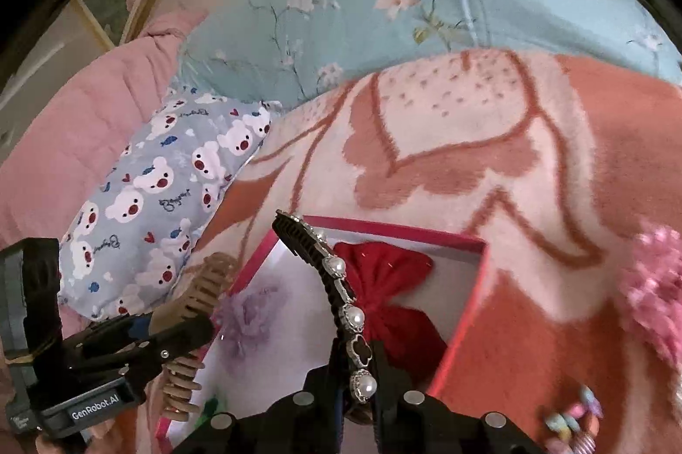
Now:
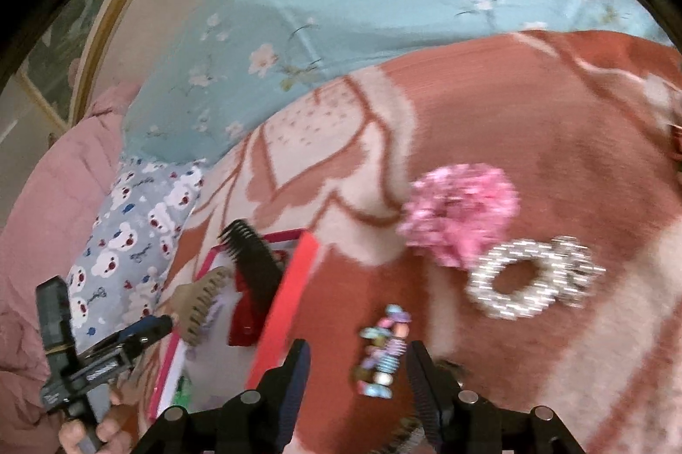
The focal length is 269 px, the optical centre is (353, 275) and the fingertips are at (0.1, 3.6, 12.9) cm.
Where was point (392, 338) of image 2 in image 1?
[584, 435]
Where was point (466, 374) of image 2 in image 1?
out of view
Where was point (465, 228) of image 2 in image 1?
out of view
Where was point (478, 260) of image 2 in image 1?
out of view
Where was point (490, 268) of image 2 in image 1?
out of view
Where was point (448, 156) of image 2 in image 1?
[637, 202]
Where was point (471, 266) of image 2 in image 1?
[681, 367]
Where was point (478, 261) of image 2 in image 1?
out of view
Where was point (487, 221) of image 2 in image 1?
out of view
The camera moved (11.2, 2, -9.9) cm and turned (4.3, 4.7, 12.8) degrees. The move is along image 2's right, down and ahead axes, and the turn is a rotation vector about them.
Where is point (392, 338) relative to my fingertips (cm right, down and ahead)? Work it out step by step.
Match in image 1: (584, 435)
Lens distortion: too large to triangulate
Depth by eye ≈ 19.2 cm
Right of the camera = (x − centre x) × depth ÷ focal length = (392 − 353) × 19.2 ÷ 269 = 2.8 cm
Down from the camera = (y − centre y) × depth ÷ focal length = (338 − 275) × 19.2 ÷ 269 = 4.5 cm
Offset = (right, down, depth) − fingertips = (2.8, 4.5, 19.2) − (0.1, 3.6, 12.9) = (2.7, 0.9, 6.3) cm
Between the fingers? no
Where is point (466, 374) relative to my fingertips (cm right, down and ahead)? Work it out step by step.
Match in image 1: out of view, so can't triangulate
Depth by eye ≈ 14.4 cm
Right of the camera ≈ 6.8 cm
Down from the camera ≈ 6.0 cm
Offset = (right, down, depth) − fingertips = (6.8, 6.0, 14.4) − (0.1, 3.6, 12.9) = (6.7, 2.4, 1.5) cm
Between the fingers? no
